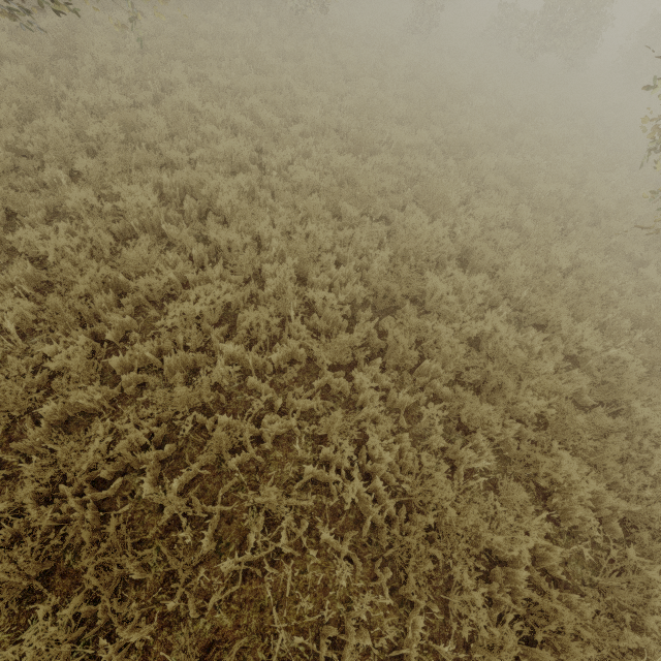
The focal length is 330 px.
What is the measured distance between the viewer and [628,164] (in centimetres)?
1203

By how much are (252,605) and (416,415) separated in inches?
109

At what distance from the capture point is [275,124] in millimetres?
7852

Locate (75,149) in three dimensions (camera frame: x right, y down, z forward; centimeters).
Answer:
(-459, -327, 596)

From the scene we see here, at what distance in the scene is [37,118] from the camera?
6.43 meters

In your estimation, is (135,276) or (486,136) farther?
(486,136)

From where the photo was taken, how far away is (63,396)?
140 inches

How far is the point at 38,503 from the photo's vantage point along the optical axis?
119 inches

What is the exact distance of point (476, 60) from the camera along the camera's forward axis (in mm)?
15727

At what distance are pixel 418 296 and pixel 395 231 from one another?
1827mm

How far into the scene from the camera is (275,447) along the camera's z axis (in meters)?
3.90

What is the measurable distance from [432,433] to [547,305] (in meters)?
3.16

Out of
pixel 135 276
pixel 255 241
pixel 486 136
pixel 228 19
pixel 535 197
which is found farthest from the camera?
pixel 228 19

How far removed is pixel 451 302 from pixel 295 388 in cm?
311

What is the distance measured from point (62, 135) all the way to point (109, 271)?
3867mm

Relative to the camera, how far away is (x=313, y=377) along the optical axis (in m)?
4.55

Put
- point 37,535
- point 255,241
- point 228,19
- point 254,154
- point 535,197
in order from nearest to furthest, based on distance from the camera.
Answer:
point 37,535, point 255,241, point 254,154, point 535,197, point 228,19

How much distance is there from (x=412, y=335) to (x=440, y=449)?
5.12 ft

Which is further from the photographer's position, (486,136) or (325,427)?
(486,136)

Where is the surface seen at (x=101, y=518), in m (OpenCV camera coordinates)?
(-2.20, 1.82, 3.19)

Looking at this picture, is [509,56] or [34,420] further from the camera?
[509,56]

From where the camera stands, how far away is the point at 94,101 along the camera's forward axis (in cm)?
684
